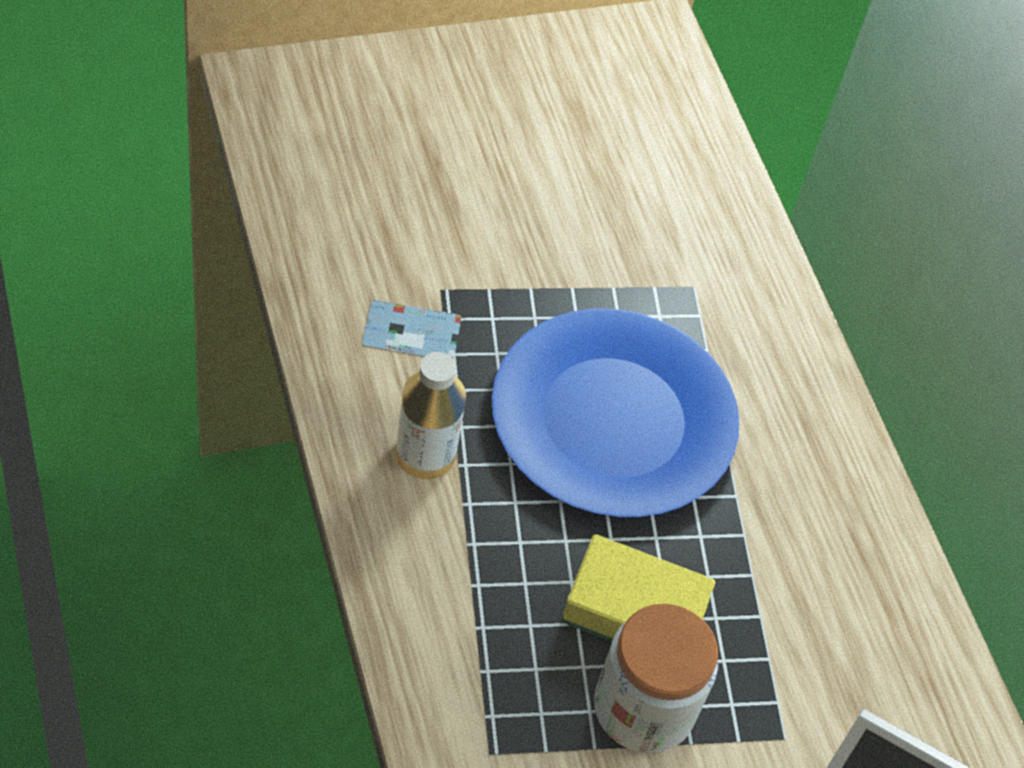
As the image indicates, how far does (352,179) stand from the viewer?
1846mm

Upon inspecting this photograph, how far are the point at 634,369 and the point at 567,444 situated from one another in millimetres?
110

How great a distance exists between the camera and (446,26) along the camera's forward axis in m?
1.983

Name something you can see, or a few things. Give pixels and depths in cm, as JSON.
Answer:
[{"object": "jar", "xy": [656, 678], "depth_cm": 144.8}, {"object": "card", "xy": [411, 329], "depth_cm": 174.8}]

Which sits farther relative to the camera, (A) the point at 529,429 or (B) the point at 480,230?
(B) the point at 480,230

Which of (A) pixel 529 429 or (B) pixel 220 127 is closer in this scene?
(A) pixel 529 429

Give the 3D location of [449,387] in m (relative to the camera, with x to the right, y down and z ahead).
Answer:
(-0.053, 0.003, 1.572)

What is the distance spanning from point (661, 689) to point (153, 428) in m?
1.281

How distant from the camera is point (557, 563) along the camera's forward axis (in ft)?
5.329

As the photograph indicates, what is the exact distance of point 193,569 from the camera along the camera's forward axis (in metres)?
2.441

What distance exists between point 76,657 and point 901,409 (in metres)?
1.074

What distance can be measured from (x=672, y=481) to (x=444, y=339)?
0.255m

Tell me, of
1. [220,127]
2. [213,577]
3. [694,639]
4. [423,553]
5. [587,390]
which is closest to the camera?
[694,639]

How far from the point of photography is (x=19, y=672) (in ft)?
7.646

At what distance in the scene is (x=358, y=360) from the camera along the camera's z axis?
172.3cm

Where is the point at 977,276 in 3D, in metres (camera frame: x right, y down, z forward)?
(0.511, -0.118, 2.047)

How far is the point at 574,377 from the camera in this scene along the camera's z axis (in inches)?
68.31

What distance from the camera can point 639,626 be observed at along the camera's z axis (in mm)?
1472
